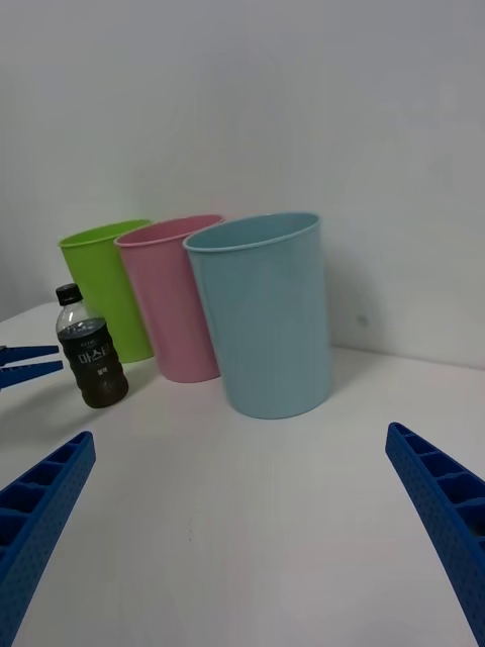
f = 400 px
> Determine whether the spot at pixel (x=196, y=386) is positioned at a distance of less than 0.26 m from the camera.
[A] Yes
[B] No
[B]
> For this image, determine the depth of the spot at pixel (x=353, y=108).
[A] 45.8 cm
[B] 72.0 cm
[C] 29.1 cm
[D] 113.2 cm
[A]
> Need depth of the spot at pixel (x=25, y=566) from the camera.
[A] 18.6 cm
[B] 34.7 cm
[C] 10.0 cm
[C]
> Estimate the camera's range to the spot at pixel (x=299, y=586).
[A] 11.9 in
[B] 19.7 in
[A]
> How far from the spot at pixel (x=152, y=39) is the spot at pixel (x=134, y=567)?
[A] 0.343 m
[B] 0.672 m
[B]
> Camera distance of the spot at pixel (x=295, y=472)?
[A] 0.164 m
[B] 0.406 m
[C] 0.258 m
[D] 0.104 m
[B]
